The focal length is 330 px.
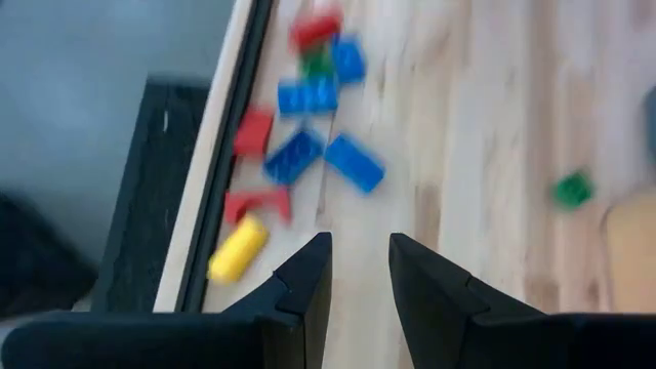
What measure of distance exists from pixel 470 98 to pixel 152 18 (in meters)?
1.45

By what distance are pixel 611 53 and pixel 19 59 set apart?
72.09 inches

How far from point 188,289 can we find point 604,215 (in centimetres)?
44.4

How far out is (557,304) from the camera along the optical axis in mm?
336

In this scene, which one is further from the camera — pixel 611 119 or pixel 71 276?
pixel 71 276

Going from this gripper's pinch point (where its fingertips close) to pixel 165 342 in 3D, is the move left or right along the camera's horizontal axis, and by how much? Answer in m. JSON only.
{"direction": "left", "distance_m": 0.028}

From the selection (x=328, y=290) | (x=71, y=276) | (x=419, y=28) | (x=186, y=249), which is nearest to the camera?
(x=328, y=290)

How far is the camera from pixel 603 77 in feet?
1.32

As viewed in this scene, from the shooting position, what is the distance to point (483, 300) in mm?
61

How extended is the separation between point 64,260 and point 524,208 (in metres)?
1.22

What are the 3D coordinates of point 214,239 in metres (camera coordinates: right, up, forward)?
(-0.116, -0.051, 0.329)

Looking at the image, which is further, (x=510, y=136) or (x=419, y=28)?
(x=419, y=28)

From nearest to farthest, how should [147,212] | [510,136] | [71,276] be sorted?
1. [510,136]
2. [147,212]
3. [71,276]

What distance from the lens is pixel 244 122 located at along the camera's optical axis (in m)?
0.36

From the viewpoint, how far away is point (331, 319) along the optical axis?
32.4 centimetres

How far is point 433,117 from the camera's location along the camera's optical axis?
38.1 centimetres

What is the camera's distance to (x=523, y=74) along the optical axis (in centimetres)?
40.0

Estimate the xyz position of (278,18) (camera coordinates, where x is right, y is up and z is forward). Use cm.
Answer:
(-6.5, 20.6, 40.4)

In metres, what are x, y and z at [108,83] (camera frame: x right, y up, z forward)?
(-0.874, 0.408, 1.287)

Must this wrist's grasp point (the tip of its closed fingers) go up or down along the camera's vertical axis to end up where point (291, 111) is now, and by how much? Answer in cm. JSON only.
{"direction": "up", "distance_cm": 10.1}

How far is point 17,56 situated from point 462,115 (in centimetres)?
170.9

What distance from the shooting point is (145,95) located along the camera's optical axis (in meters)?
0.66

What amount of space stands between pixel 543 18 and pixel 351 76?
270 millimetres

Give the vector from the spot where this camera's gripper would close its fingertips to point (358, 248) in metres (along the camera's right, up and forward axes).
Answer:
(0.018, -0.044, 0.232)

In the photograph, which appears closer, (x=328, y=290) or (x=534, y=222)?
(x=328, y=290)

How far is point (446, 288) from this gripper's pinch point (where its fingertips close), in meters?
0.04

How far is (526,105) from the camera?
390mm
